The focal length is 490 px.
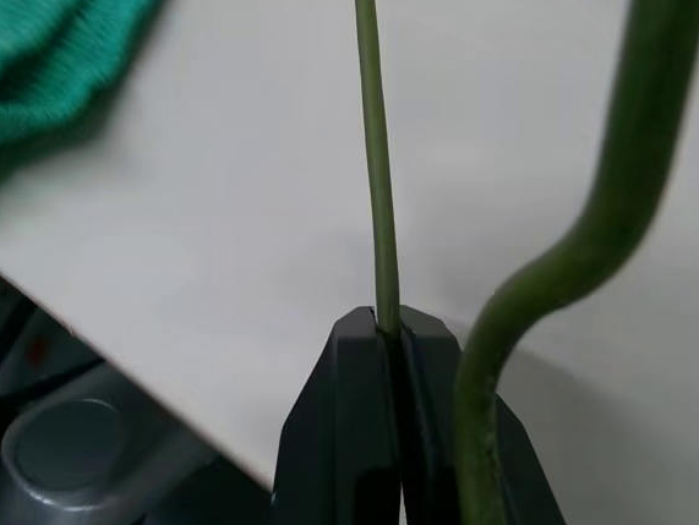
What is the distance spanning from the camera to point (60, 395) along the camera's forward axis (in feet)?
0.941

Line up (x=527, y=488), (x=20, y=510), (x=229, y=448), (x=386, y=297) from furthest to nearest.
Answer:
(x=20, y=510) > (x=229, y=448) > (x=386, y=297) > (x=527, y=488)

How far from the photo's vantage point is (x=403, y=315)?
0.086m

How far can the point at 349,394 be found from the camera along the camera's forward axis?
0.065 meters

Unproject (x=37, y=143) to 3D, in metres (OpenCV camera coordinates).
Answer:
(-0.101, -0.039, 0.153)

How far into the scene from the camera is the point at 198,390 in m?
0.133

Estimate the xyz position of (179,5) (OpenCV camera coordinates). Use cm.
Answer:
(-5.4, -8.2, 15.3)

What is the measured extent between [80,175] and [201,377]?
0.247ft

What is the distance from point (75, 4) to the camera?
143 mm

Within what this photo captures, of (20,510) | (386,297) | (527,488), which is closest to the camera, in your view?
(527,488)

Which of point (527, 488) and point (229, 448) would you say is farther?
point (229, 448)

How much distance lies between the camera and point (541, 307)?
5.9 cm

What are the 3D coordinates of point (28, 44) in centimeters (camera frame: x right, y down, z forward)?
(-9.2, -6.3, 13.6)

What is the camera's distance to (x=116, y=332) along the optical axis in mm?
141

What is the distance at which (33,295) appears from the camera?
14.9 centimetres

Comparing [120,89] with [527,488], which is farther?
[120,89]

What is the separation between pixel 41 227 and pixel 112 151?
0.110 feet

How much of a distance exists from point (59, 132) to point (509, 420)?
15.7 centimetres

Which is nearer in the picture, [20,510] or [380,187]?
[380,187]

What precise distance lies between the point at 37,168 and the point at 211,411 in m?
0.097

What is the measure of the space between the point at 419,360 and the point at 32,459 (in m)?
0.280

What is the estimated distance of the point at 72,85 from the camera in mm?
142

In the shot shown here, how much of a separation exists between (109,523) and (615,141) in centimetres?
31.6
